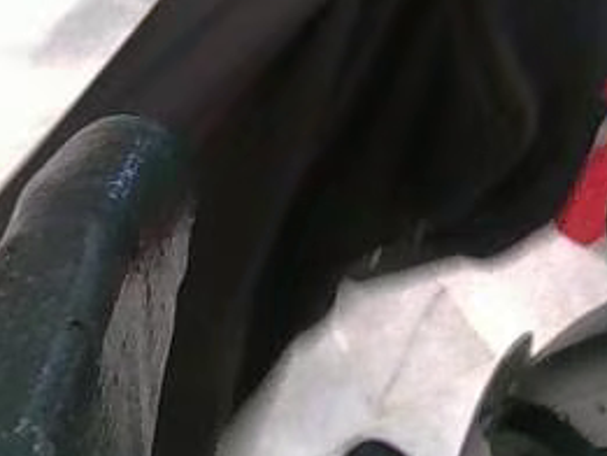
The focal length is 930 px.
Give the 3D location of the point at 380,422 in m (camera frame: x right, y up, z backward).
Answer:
(0.068, -0.170, -0.838)

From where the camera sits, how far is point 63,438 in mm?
59

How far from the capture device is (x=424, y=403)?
857mm

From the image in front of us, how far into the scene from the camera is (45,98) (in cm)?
89.9

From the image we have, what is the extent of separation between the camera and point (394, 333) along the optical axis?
2.887 feet

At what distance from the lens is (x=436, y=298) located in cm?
90.8

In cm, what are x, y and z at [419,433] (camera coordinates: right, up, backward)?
(10.4, -18.1, -84.2)

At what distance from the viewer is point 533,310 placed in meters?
0.936

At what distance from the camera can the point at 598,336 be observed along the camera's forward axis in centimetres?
42.4

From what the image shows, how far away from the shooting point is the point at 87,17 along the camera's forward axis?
94.8 centimetres

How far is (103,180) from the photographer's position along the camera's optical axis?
83 mm
